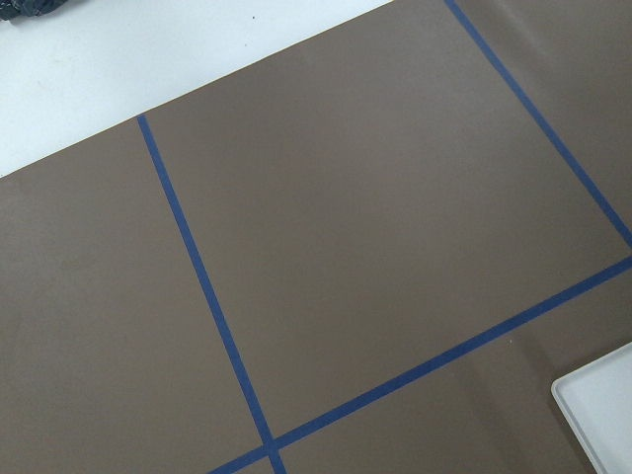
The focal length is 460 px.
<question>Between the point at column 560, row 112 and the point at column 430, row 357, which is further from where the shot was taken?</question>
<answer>The point at column 560, row 112.</answer>
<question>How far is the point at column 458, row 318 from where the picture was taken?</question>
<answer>445 millimeters.</answer>
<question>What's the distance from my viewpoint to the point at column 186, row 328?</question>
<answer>464 millimeters.</answer>
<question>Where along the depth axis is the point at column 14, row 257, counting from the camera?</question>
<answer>506 millimeters.</answer>
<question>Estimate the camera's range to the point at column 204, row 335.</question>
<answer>461 millimeters.</answer>
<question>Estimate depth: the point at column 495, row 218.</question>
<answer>474 millimeters.</answer>
